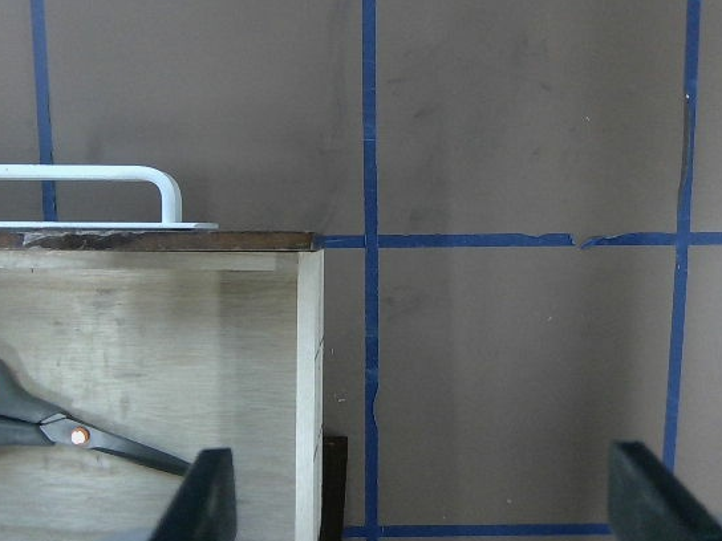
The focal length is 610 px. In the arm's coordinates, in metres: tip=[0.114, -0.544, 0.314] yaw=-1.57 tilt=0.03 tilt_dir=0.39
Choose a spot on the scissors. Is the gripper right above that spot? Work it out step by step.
Scissors: pixel (37, 424)
Spot straight below the gripper: (392, 278)
Gap right in the image: about -0.211 m
Gap up in the image: about -0.064 m
Image right, in the arm's axes = (cos(yaw), sin(yaw)) = (cos(-1.57), sin(-1.57)) = (0.001, -1.000)
Image up, in the arm's axes = (-sin(yaw), cos(yaw)) = (1.000, 0.001)
Move = gap right * image right + gap up * image up = -0.211 * (0.001, -1.000) + (-0.064) * (1.000, 0.001) = (-0.064, 0.211) m
Goal = tip + move = (0.114, -0.544) + (-0.064, 0.211) = (0.050, -0.333) m
Distance to move = sqrt((-0.064)^2 + 0.211^2) = 0.220 m
Lined up (within 0.02 m)? 0.220 >= 0.02, so no
